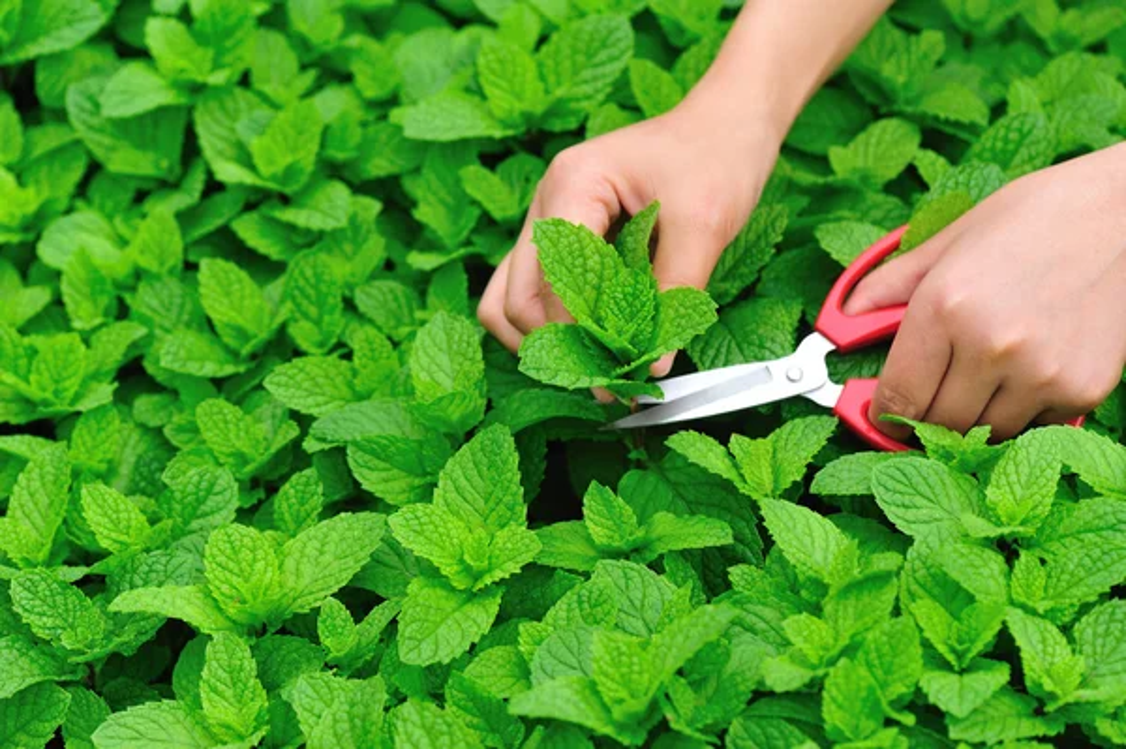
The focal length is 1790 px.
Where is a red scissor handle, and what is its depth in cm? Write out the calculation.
Pixel: (864, 336)
Edges: (858, 258), (875, 447)
Apparent size = sqrt((875 - 858)^2 + (447 - 258)^2) = 190 px
Physical size: about 7.0 cm
Distance from the camera = focal length * physical size / apparent size = 1790 * 7.0 / 190 = 65.9 cm
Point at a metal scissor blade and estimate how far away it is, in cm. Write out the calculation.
Pixel: (744, 387)
Edges: (607, 427), (824, 363)
Apparent size = sqrt((824 - 607)^2 + (427 - 363)^2) = 226 px
Physical size: about 8.4 cm
Distance from the camera = focal length * physical size / apparent size = 1790 * 8.4 / 226 = 66.5 cm
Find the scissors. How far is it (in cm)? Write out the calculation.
Pixel: (794, 366)
Edges: (610, 427), (903, 314)
Apparent size = sqrt((903 - 610)^2 + (427 - 314)^2) = 314 px
Physical size: about 11.5 cm
Distance from the camera = focal length * physical size / apparent size = 1790 * 11.5 / 314 = 65.6 cm
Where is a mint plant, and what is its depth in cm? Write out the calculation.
Pixel: (608, 310)
Edges: (603, 239), (616, 395)
Apparent size = sqrt((616 - 603)^2 + (395 - 239)^2) = 157 px
Physical size: about 5.5 cm
Distance from the camera = focal length * physical size / apparent size = 1790 * 5.5 / 157 = 62.7 cm
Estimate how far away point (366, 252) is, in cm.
77.0
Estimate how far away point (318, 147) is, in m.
0.791
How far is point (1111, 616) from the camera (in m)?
0.562
